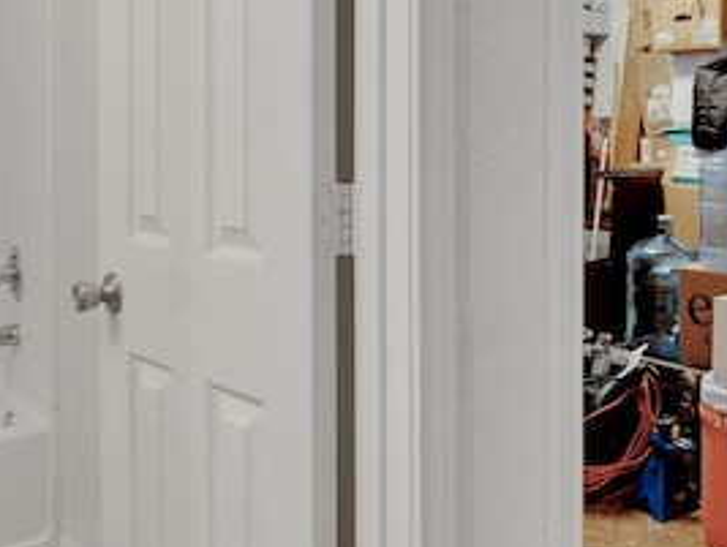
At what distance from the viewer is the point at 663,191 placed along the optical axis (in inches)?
153

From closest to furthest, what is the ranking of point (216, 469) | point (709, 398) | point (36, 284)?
point (216, 469) < point (709, 398) < point (36, 284)

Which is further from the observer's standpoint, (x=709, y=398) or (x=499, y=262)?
(x=709, y=398)

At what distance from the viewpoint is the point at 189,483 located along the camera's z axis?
1540mm

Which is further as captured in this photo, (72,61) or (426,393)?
(72,61)

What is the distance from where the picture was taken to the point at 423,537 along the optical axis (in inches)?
46.3

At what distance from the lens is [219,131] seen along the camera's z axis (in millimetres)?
1380

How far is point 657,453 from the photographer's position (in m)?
2.93

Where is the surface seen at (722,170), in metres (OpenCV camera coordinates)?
(1.41, -0.40, 3.45)

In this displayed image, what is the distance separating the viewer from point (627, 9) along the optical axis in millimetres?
4611

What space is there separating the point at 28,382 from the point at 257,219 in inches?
83.0

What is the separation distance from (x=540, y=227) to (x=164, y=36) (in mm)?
698

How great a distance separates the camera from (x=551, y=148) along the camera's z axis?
120cm

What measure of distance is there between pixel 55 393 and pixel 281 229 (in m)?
1.85

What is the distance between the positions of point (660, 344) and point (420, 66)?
2.65 meters

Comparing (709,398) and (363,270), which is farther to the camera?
(709,398)

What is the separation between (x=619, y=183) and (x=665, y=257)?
39 cm

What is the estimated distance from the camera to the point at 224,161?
1.37 meters

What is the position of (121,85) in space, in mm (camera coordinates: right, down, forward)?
(-408, -328, 1640)

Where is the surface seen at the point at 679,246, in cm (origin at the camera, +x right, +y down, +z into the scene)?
(129, -11, 367)

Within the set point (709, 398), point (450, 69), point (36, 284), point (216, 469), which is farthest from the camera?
point (36, 284)

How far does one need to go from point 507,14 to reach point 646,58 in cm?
351

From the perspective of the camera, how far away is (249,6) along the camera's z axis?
1.29m
